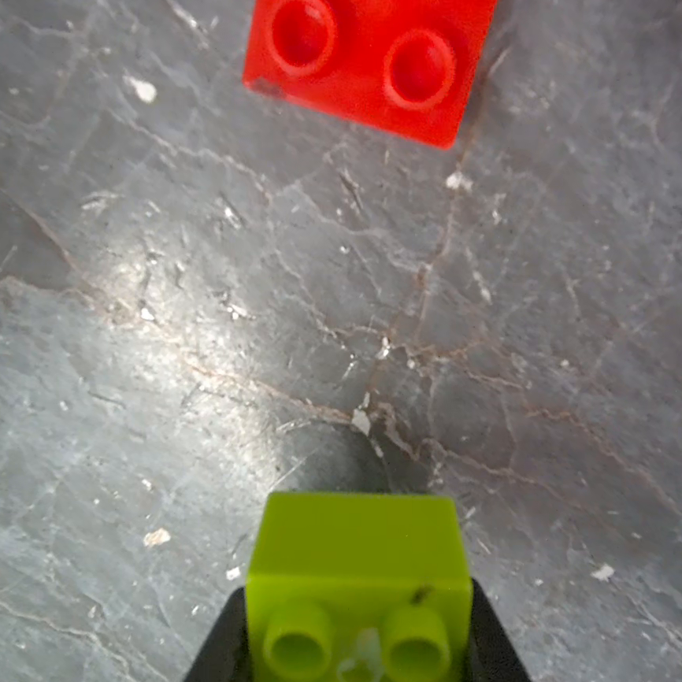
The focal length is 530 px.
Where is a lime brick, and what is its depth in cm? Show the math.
Location: (358, 584)
Edge pixels: (248, 628), (467, 634)
Apparent span = √((467 − 248)² + (634 − 628)²) = 219 px
Actual span ≈ 3.2 cm
Distance from the camera = focal length × actual span / apparent span = 530 × 3.2 / 219 = 7.7 cm
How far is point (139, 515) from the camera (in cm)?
11.9
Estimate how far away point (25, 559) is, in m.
0.124
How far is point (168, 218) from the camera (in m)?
0.100
